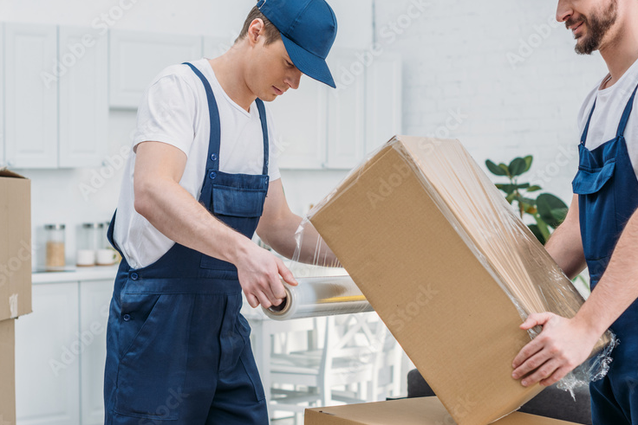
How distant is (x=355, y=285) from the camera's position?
5.02 ft

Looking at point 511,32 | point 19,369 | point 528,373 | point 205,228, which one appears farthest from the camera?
point 511,32

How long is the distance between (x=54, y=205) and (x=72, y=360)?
95 cm

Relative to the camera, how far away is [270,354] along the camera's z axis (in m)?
4.15

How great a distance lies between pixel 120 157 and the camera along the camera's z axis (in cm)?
498

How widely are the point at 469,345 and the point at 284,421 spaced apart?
3804 millimetres

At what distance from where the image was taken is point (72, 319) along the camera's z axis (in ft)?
14.2

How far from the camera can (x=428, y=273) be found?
1.34 m

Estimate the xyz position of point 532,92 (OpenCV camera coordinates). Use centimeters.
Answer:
(128, -72, 507)

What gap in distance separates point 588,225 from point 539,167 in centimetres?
348

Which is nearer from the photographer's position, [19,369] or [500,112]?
[19,369]

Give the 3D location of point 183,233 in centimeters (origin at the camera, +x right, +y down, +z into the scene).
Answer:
(-26, 4, 161)

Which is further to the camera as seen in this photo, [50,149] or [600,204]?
[50,149]

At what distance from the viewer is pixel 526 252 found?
5.04ft

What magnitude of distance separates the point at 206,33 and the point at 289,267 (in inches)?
147

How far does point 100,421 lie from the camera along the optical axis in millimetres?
4441

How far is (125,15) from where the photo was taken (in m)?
5.06

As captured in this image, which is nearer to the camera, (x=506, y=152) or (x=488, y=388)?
(x=488, y=388)

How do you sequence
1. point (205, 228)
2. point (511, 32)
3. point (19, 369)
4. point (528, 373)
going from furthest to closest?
point (511, 32)
point (19, 369)
point (205, 228)
point (528, 373)

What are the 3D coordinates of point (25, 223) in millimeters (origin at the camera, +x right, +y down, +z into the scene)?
(-591, 23, 1720)

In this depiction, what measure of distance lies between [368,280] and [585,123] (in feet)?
2.15

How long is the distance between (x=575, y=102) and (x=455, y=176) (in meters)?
3.64

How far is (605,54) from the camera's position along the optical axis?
5.45 feet
